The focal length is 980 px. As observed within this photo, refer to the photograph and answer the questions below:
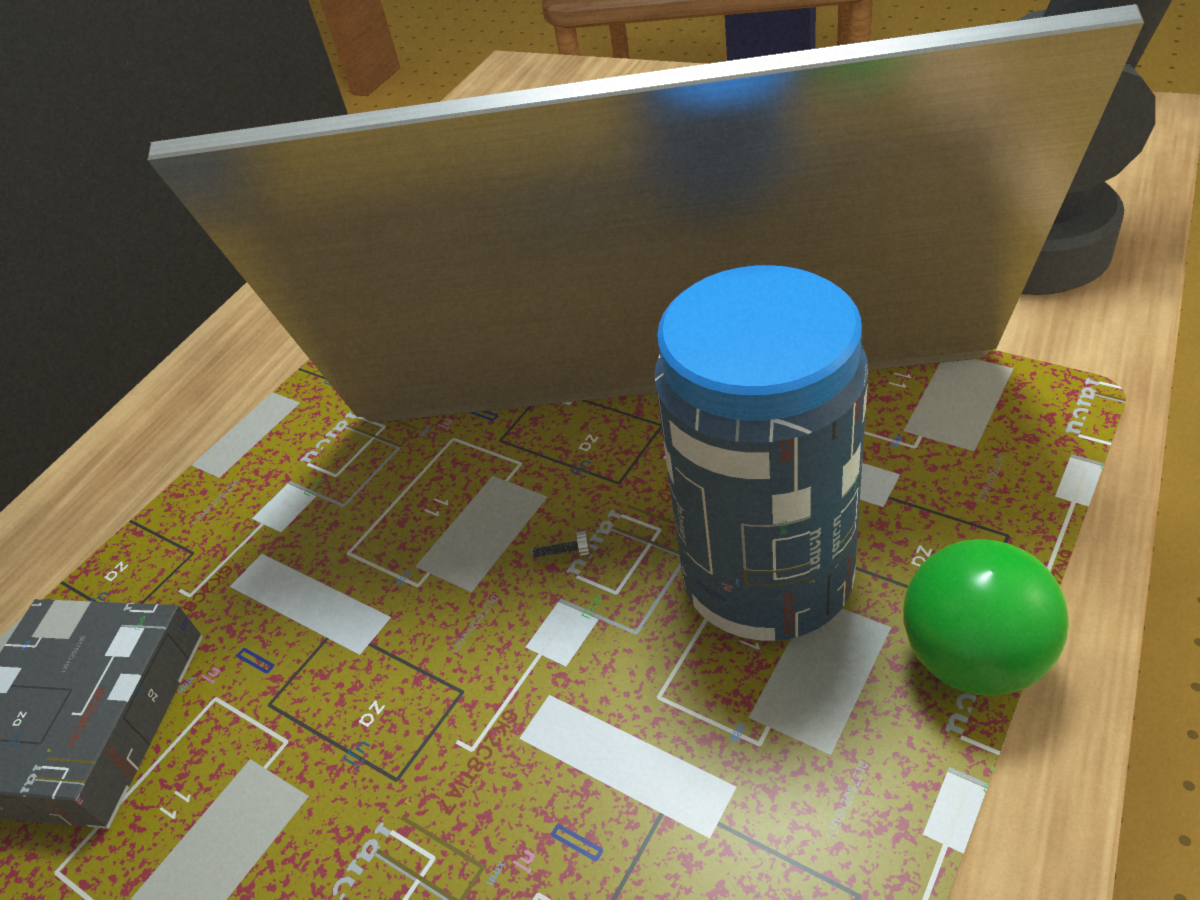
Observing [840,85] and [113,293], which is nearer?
[840,85]

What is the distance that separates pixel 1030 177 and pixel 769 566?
17.8 cm

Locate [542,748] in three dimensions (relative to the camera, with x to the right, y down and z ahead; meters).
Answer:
(-0.022, 0.116, 0.382)

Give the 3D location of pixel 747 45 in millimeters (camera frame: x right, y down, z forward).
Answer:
(281, -769, 1870)

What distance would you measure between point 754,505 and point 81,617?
29.9 cm

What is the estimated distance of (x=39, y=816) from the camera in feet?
1.266

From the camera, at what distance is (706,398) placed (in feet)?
1.025

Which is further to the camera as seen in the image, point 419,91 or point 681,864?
point 419,91

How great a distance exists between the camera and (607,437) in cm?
49.7

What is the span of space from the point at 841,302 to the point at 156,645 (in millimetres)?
309

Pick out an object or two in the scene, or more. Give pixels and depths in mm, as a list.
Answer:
- ball (985, 617): 336 mm
- bolt (565, 547): 441 mm

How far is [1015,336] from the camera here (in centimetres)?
50.9

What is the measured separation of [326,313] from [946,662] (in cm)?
29.1

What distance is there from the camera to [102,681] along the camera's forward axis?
15.86 inches

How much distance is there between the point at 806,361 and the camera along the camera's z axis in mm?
308

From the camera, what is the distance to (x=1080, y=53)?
0.317m

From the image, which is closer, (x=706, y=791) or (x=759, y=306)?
(x=759, y=306)

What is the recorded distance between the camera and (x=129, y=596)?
46.9 cm
